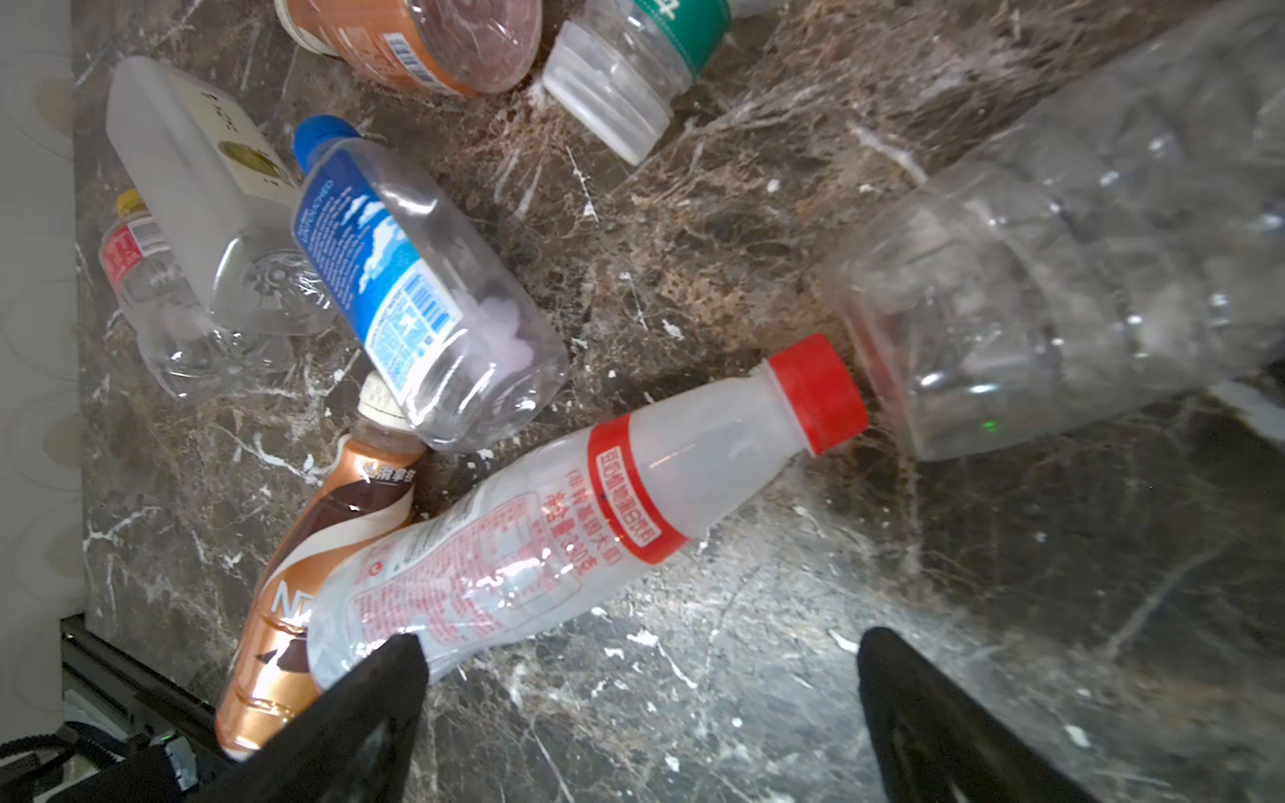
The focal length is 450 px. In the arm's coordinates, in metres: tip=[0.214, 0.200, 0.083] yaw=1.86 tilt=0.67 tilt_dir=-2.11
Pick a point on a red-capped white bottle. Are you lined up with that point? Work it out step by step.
Red-capped white bottle: pixel (569, 525)
Spot straight below the gripper: (733, 550)
Offset right in the image ~ -0.034 m
Offset up in the image ~ 0.016 m
Image right, in the arm's axes = (cos(yaw), sin(yaw)) = (cos(1.86), sin(1.86)) = (-0.285, 0.958)
Image up, in the arm's axes = (-sin(yaw), cos(yaw)) = (-0.958, -0.285)
Move = offset right * image right + offset up * image up = -0.034 * (-0.285, 0.958) + 0.016 * (-0.958, -0.285) = (-0.006, -0.037) m
Target = tip + move = (0.214, 0.200) + (-0.006, -0.037) = (0.208, 0.163) m
Length of the move = sqrt((-0.006)**2 + (-0.037)**2) = 0.037 m
Lined up (within 0.02 m)? 0.037 >= 0.02, so no
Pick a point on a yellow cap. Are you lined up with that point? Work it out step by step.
Yellow cap: pixel (127, 207)
Spot straight below the gripper: (733, 550)
Offset right in the image ~ -0.368 m
Offset up in the image ~ 0.164 m
Image right, in the arm's axes = (cos(yaw), sin(yaw)) = (cos(1.86), sin(1.86)) = (-0.285, 0.958)
Image up, in the arm's axes = (-sin(yaw), cos(yaw)) = (-0.958, -0.285)
Move = offset right * image right + offset up * image up = -0.368 * (-0.285, 0.958) + 0.164 * (-0.958, -0.285) = (-0.052, -0.399) m
Target = tip + move = (0.214, 0.200) + (-0.052, -0.399) = (0.162, -0.199) m
Length of the move = sqrt((-0.052)**2 + (-0.399)**2) = 0.402 m
Lined up (within 0.02 m)? 0.402 >= 0.02, so no
